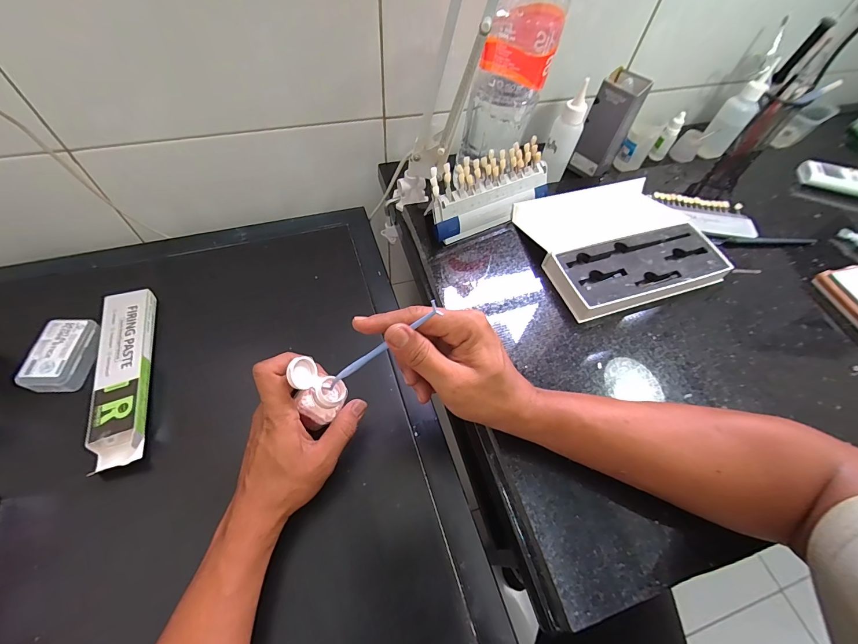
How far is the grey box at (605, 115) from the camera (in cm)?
55.0
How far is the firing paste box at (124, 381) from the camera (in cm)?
40.7
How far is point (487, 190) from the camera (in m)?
0.44
